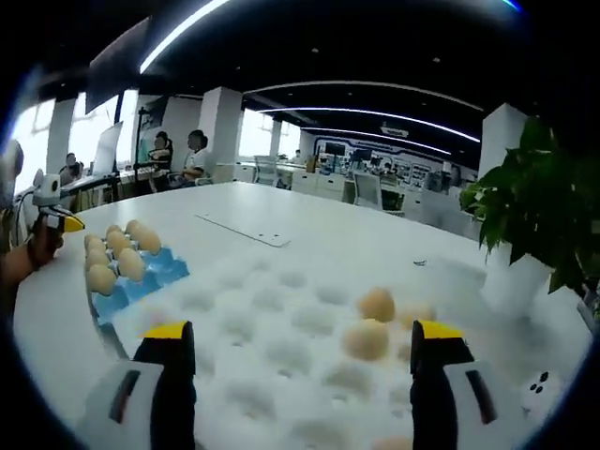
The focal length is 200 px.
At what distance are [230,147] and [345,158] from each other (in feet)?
10.181

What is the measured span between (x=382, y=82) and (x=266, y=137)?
3585mm

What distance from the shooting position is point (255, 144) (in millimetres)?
4932

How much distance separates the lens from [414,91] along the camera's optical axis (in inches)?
95.26

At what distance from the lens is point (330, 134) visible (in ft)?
17.523

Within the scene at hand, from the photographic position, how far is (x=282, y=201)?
0.770 metres

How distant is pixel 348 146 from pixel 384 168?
3.964 feet

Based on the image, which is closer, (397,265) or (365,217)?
(397,265)

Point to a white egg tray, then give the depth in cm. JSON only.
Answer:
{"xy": [272, 347], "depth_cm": 13.5}

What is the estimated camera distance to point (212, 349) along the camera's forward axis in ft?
0.393

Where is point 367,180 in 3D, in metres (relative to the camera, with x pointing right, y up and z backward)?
(0.655, 0.529, -1.888)

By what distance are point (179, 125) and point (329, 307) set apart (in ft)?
16.785

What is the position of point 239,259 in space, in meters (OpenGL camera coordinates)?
(-0.085, -0.036, -0.252)

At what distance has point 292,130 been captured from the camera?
5.152 metres

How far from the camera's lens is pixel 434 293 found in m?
0.271

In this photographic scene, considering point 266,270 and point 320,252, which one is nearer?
point 266,270

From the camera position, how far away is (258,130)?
15.930ft

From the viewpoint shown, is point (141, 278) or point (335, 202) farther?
point (335, 202)
